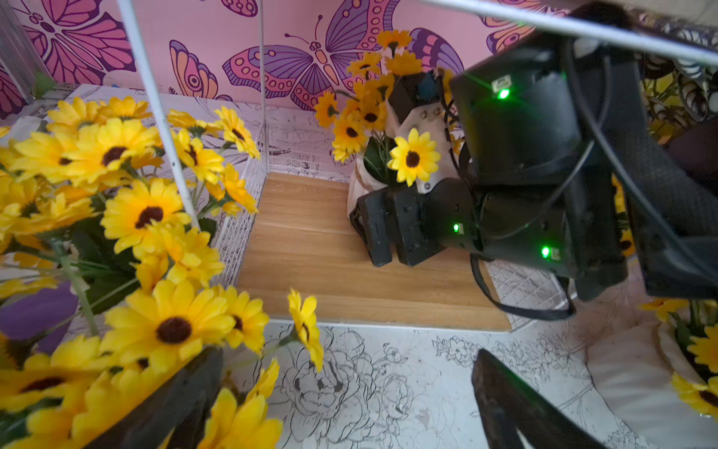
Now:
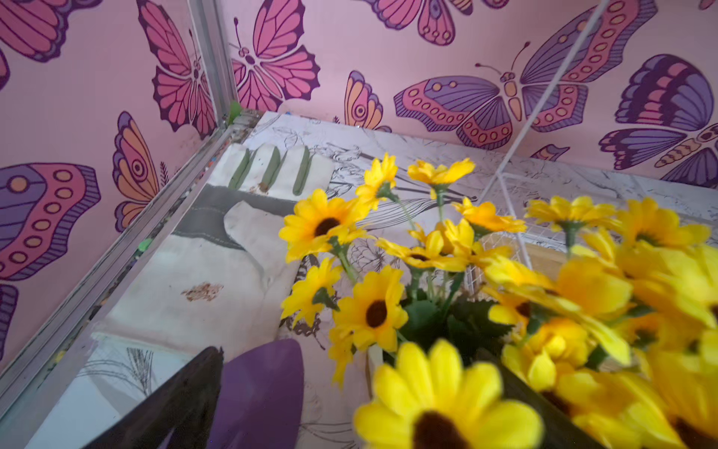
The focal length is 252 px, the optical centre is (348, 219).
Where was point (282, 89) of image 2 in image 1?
[100, 60]
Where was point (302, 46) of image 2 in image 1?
[106, 13]
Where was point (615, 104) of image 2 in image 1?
hidden
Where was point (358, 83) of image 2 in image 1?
[182, 53]
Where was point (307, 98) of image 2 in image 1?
[133, 69]
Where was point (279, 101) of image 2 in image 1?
[101, 73]
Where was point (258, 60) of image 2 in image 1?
[58, 27]
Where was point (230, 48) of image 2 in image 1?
[17, 14]
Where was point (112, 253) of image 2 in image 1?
out of view
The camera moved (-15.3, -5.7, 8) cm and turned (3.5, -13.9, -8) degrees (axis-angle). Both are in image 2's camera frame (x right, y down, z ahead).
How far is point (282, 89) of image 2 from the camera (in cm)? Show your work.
Match in image 1: (100, 60)
Lens distortion: small, but non-square pixels can throw off triangulation
Estimated depth ≈ 45.0 cm
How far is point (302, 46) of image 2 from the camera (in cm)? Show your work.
Match in image 1: (106, 13)
Lens distortion: small, but non-square pixels can throw off triangulation
Estimated depth ≈ 40.3 cm
